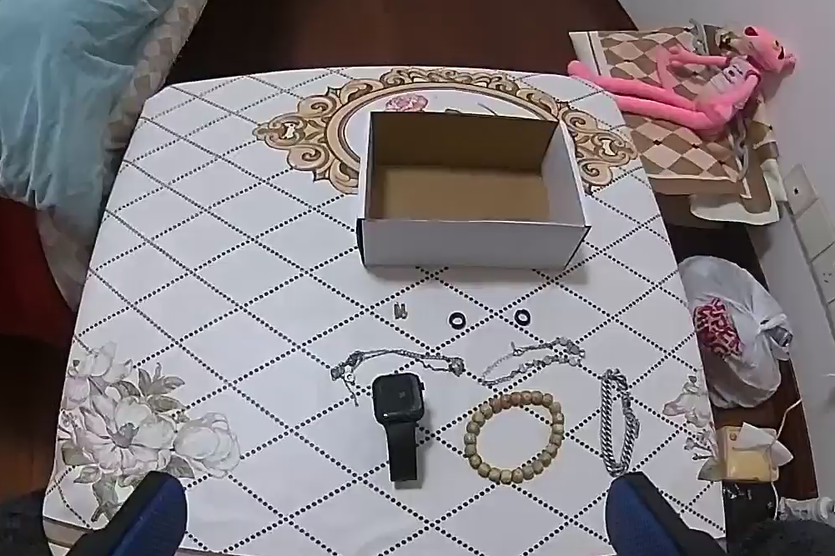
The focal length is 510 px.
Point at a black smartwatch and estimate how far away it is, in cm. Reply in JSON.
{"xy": [395, 393], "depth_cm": 34.2}
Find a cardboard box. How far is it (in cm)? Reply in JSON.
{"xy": [455, 190], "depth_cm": 46.5}
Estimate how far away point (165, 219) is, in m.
0.452
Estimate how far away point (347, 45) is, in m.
1.225
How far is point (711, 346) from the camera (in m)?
0.727
